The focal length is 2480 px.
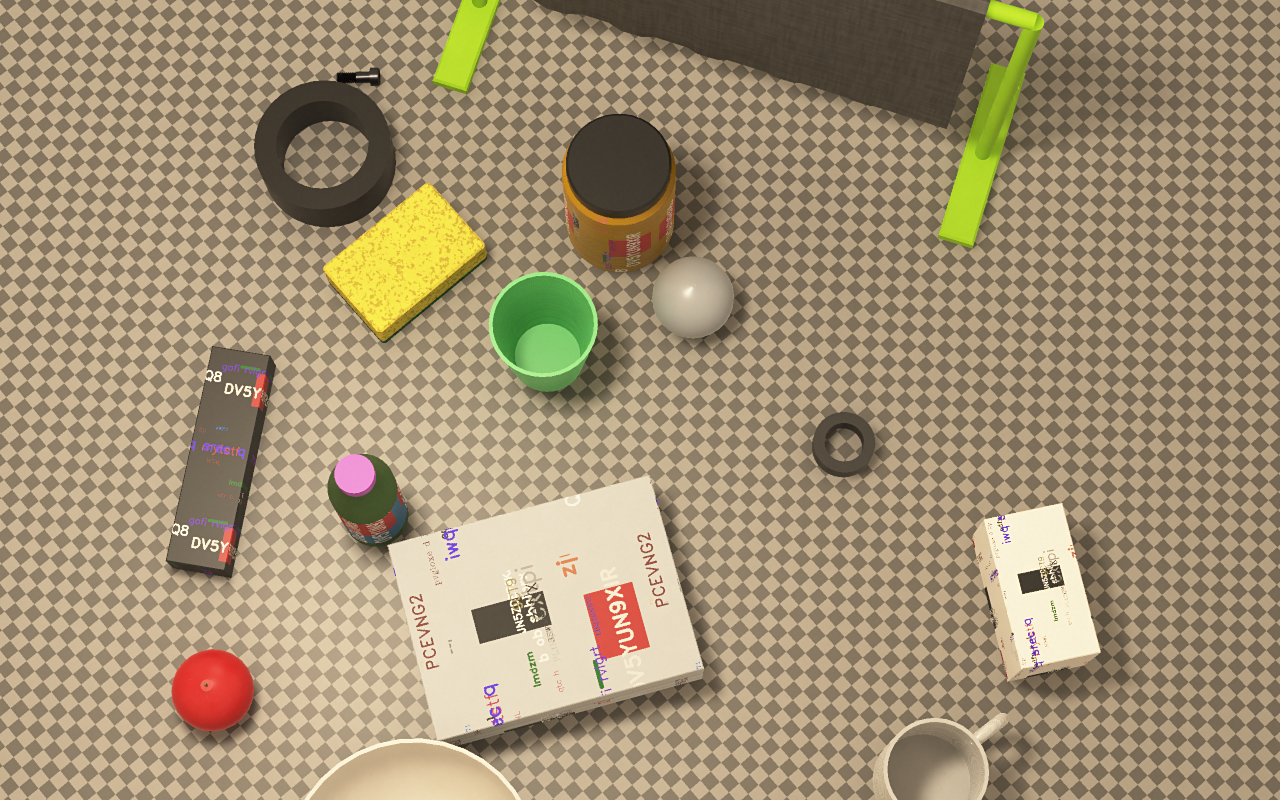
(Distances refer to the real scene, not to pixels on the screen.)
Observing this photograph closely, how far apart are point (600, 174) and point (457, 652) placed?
387mm

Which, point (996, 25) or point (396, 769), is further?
point (996, 25)

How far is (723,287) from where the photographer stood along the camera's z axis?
2003 millimetres

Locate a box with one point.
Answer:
(1035,592)

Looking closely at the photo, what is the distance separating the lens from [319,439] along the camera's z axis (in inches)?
79.92

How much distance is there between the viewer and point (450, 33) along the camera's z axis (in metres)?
2.103

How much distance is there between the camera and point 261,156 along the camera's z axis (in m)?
2.038

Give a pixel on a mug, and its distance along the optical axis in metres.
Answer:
(935, 761), 1.964 metres

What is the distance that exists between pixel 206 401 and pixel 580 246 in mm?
328

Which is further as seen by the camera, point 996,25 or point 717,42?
point 996,25

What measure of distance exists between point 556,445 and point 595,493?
87mm

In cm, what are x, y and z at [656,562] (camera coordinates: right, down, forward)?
(1.3, 12.7, 194.4)

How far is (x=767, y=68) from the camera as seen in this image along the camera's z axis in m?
2.010

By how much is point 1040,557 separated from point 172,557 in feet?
2.242

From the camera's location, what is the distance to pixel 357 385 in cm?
204.1

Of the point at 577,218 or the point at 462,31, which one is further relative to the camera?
the point at 462,31

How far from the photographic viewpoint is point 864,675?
6.509 feet

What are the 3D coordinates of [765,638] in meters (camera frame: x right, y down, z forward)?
(0.101, 0.191, 1.991)

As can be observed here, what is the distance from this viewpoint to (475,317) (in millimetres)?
2055
